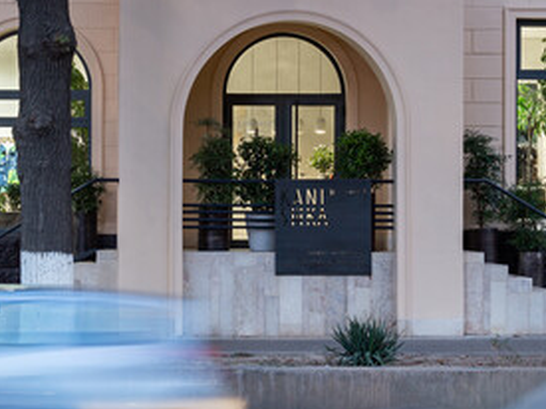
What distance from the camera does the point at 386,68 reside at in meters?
15.9

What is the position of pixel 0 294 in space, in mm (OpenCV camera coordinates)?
(-1868, 621, 8572)

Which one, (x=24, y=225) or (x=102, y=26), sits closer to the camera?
(x=24, y=225)

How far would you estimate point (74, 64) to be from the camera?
1727cm

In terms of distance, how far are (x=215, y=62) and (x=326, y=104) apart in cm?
170

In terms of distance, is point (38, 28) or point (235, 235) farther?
point (235, 235)

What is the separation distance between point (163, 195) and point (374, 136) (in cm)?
279

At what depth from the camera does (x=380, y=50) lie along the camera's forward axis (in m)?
15.9

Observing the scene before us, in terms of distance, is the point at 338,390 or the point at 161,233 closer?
the point at 338,390

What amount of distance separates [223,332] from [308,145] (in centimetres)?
363

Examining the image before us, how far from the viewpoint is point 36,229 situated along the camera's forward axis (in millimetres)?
13316

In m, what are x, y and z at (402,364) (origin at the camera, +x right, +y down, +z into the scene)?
(1.28, 1.60, 12.82)

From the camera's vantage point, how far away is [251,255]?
1576 centimetres

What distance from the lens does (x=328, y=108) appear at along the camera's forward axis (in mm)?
18083

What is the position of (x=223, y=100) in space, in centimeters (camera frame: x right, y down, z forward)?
(-71, -149, 1792)

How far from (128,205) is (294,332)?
2591 mm

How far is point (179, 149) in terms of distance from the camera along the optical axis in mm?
15731

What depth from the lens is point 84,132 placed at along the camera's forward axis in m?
17.3

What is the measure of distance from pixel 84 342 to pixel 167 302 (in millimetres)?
726

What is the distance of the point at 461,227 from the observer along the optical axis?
16.1 m

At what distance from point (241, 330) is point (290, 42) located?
4.50 meters
